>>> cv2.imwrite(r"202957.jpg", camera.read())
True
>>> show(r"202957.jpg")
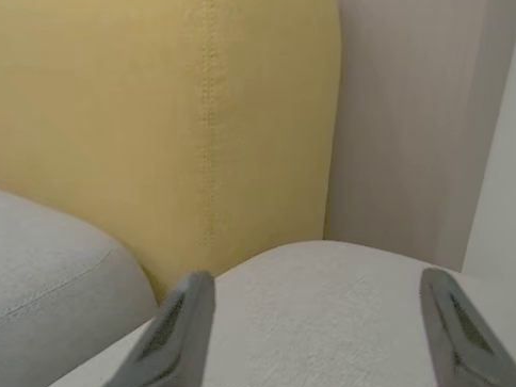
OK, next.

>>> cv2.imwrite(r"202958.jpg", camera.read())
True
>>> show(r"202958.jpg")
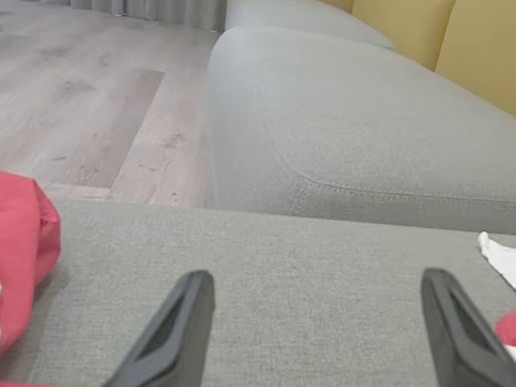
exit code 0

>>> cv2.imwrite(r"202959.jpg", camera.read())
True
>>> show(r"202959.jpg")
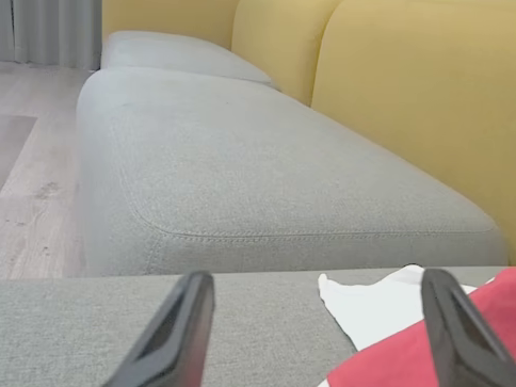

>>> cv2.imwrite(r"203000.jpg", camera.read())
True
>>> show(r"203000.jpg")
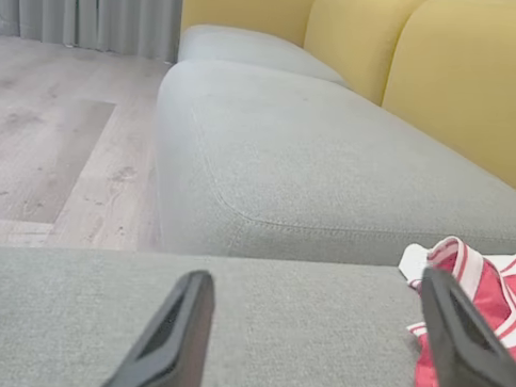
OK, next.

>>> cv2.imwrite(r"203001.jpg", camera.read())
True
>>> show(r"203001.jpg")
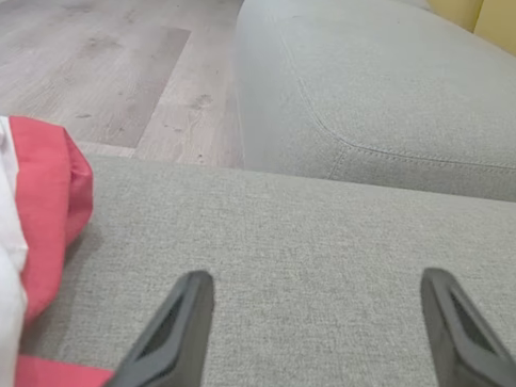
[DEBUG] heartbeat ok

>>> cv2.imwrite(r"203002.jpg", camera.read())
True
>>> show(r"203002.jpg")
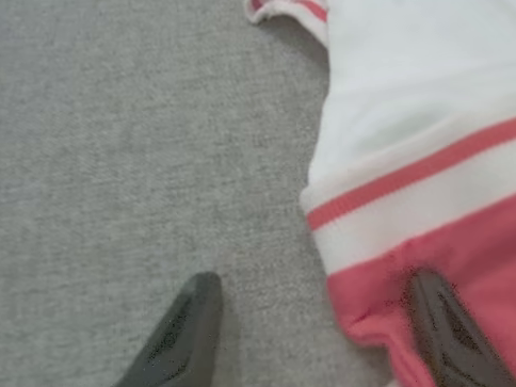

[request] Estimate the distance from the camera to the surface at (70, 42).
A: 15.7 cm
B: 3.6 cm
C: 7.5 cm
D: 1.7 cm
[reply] A
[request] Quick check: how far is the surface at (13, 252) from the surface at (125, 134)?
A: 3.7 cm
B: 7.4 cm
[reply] A
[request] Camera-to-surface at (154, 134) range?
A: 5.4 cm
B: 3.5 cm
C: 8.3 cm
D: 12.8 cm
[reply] D
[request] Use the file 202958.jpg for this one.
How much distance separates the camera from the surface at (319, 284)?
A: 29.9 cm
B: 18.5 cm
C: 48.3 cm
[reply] A
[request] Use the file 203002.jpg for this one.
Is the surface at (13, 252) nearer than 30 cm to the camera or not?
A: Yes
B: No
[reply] A
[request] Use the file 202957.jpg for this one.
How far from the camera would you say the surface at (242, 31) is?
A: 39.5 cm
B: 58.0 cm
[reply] B
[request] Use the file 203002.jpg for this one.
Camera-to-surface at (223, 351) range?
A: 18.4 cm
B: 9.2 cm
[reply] B
